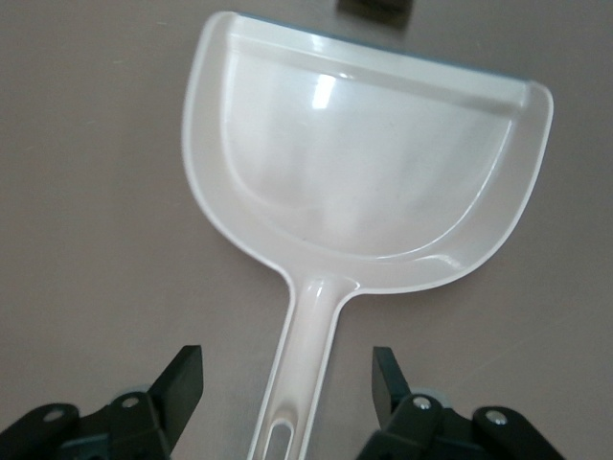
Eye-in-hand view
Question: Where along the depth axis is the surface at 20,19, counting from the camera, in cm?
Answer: 28.7cm

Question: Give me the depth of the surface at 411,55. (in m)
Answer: 0.267m

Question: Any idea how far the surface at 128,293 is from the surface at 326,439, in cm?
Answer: 18.9cm

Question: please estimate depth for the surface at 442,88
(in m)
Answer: 0.265m

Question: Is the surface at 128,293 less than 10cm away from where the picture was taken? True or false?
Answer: False

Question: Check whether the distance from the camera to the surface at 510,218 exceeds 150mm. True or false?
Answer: True

